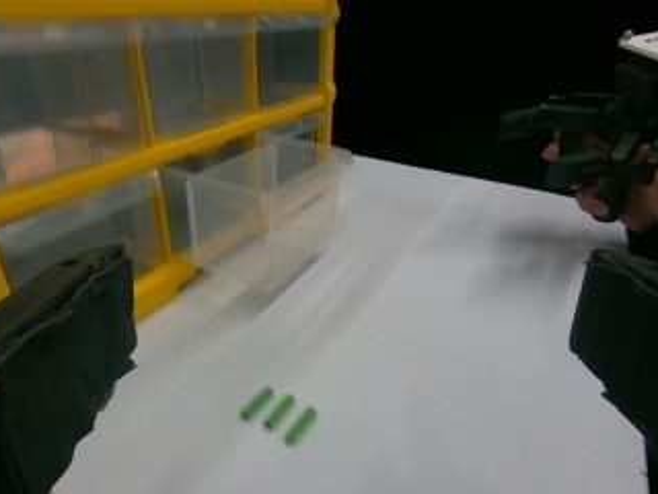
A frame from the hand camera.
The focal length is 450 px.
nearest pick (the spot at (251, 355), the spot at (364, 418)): spot at (364, 418)
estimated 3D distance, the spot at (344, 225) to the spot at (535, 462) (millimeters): 295
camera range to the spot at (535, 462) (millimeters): 248
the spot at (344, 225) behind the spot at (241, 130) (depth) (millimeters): 100
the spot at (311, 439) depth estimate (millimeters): 252
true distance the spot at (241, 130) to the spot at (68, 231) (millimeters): 176
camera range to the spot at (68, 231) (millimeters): 262
